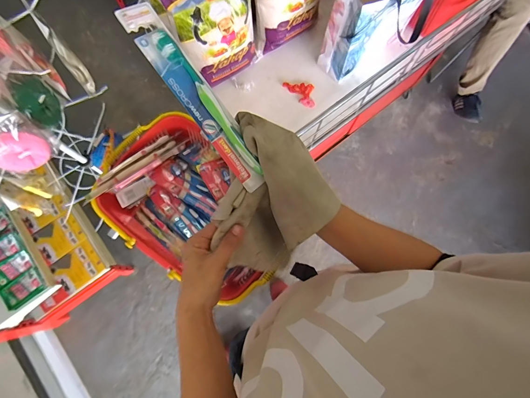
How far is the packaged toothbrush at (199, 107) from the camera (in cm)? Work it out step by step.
Opposite edges: (129, 6), (261, 185)
Real size across the line of sight ≈ 24.6 cm
Size in pixels = √((261 − 129)² + (185 − 6)²) = 222 px
Focal length ≈ 300 px
Depth = focal length × real size ÷ size in pixels = 300 × 24.6 ÷ 222 = 33.2 cm
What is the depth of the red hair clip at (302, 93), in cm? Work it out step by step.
Opposite edges: (282, 86), (314, 86)
Real size across the line of sight ≈ 10.2 cm
Size in pixels = 314 − 282 = 32 px
Depth = focal length × real size ÷ size in pixels = 300 × 10.2 ÷ 32 = 95.6 cm
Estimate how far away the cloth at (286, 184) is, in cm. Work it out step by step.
Opposite edges: (266, 120), (266, 272)
Real size across the line of sight ≈ 18.9 cm
Size in pixels = 272 − 120 = 152 px
Depth = focal length × real size ÷ size in pixels = 300 × 18.9 ÷ 152 = 37.3 cm
